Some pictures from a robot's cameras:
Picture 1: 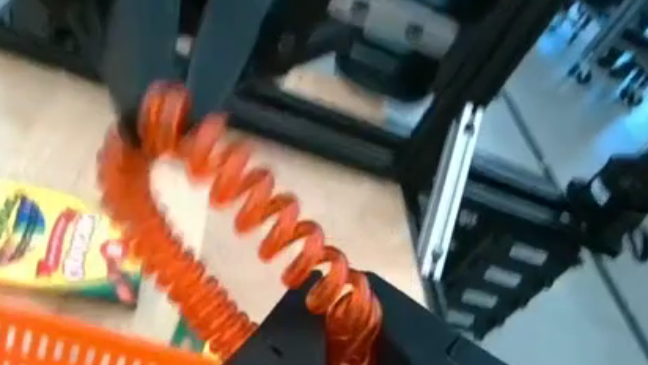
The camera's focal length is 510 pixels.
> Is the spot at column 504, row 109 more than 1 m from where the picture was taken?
yes
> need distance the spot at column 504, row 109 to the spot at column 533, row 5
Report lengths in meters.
3.07
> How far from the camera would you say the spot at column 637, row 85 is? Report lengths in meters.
4.14
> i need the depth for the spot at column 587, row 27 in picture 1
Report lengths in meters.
4.80
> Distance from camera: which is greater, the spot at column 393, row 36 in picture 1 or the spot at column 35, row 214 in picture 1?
spot at column 35, row 214 in picture 1
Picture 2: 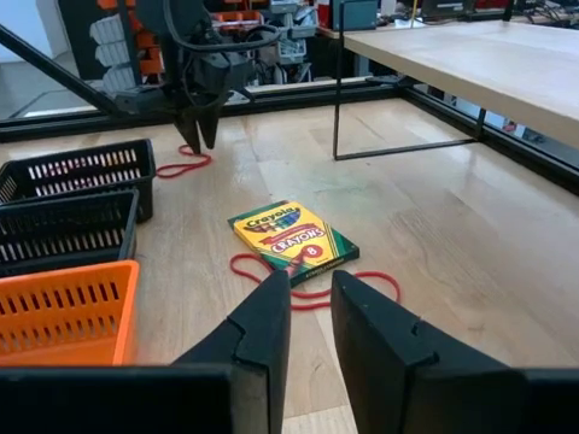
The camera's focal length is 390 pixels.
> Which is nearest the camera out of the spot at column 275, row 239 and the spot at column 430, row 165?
spot at column 275, row 239
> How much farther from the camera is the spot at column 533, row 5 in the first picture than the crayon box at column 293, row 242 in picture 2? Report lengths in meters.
0.07
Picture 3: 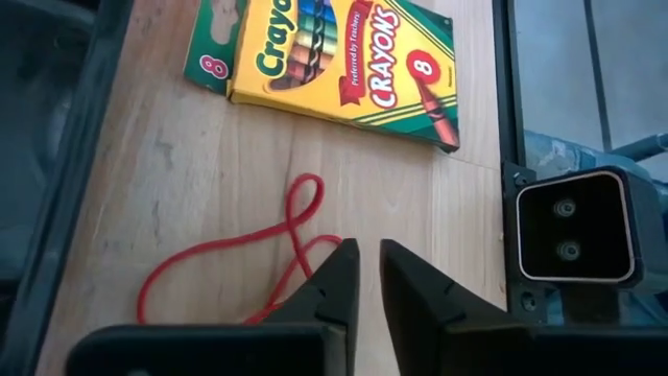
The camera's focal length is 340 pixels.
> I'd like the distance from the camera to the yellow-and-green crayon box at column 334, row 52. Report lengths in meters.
0.14
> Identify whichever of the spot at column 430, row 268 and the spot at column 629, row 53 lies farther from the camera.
spot at column 629, row 53
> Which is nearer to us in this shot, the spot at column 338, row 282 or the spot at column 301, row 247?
spot at column 338, row 282
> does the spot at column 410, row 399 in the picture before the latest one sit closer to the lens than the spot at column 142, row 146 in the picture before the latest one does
yes
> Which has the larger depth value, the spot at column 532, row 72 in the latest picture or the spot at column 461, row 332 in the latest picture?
spot at column 532, row 72 in the latest picture
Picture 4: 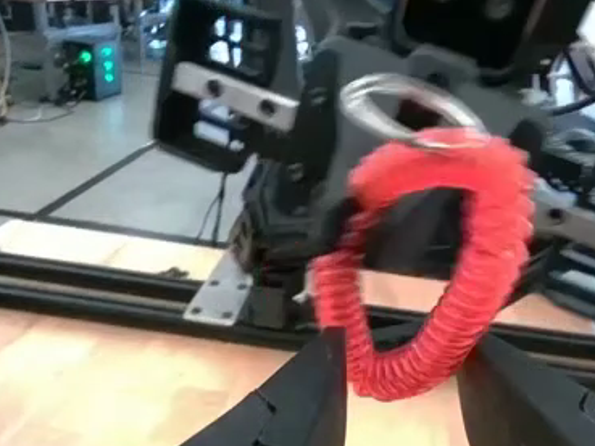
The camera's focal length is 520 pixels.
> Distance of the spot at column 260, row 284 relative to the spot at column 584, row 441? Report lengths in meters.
0.46
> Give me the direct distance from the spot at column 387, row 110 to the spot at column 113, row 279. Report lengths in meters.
0.51
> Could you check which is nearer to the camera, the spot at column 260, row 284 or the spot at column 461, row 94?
spot at column 461, row 94
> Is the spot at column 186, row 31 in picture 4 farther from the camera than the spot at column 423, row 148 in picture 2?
no
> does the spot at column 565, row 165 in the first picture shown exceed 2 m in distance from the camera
yes
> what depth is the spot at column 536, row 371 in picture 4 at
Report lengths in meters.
0.08
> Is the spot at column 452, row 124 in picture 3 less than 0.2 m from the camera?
yes
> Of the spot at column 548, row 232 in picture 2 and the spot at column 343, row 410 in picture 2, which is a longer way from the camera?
spot at column 548, row 232 in picture 2
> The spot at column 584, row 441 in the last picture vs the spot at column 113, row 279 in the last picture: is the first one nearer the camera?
yes
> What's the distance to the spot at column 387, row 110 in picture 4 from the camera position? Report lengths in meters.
0.15
